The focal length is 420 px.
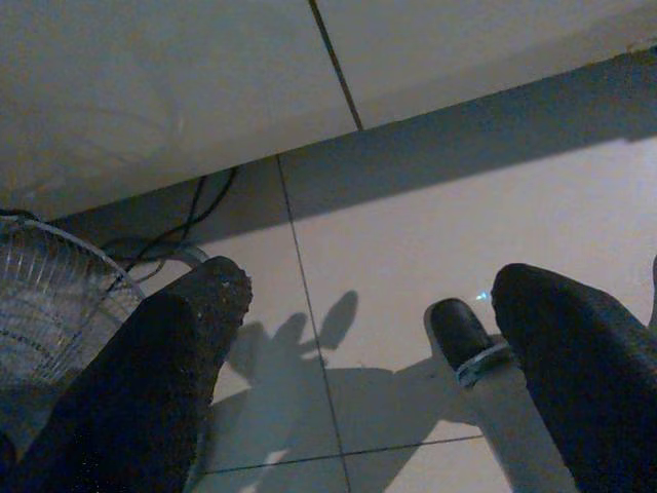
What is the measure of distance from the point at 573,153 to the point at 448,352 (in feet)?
1.086

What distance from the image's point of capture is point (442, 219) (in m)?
0.613

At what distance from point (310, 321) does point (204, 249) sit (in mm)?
212

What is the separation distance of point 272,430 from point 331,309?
0.213 meters

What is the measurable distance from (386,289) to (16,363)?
0.464 meters

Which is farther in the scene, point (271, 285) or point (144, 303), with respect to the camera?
point (271, 285)

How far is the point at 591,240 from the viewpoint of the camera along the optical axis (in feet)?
1.869

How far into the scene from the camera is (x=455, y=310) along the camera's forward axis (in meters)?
0.587

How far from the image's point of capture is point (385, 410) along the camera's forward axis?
614mm

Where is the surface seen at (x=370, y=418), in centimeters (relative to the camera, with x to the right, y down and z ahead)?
(6.3, 25.5, 61.8)

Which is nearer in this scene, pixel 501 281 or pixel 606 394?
pixel 606 394

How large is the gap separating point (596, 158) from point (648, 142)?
6.6 cm

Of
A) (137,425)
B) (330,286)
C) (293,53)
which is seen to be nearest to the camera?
(137,425)

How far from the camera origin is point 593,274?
567mm

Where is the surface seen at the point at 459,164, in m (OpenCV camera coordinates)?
(0.193, -0.120, 0.608)

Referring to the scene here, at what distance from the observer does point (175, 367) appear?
69 mm

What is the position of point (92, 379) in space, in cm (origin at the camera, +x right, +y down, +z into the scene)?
(-3.5, 2.0, 6.2)

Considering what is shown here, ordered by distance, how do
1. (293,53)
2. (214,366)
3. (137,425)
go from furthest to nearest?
(293,53) → (214,366) → (137,425)

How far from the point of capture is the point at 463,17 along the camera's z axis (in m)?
0.381

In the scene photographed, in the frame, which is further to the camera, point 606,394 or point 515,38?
point 515,38

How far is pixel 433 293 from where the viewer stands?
61.1 centimetres

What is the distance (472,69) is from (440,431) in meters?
0.481

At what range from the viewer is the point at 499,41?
42.3 centimetres
